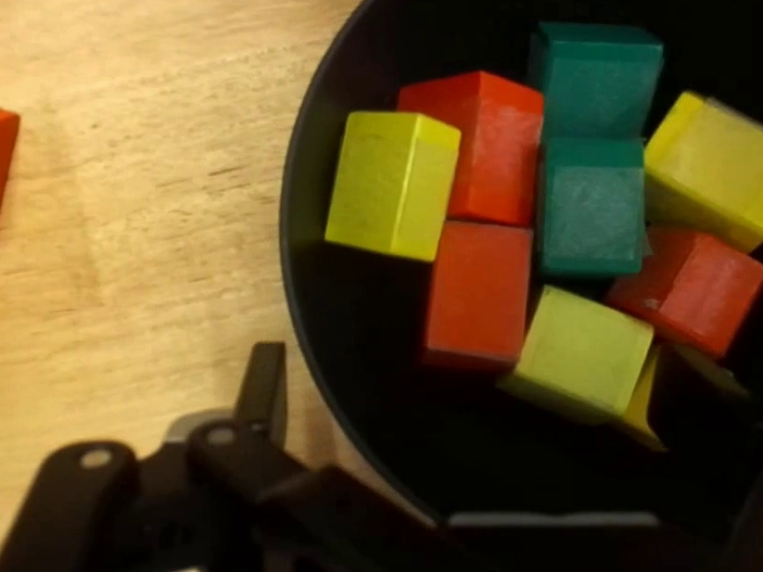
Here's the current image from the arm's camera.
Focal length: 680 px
Confirm or deny: the pale yellow-green block @ (x=399, y=157) is wider than 5 centimeters. Yes or no?
=> no
How distant is the red block @ (x=489, y=106) from the yellow block @ (x=584, y=351)? (Unit: cm)
=> 7.4 centimeters
Estimate depth: the yellow block @ (x=584, y=351). (Unit: cm)
=> 19.3 centimeters
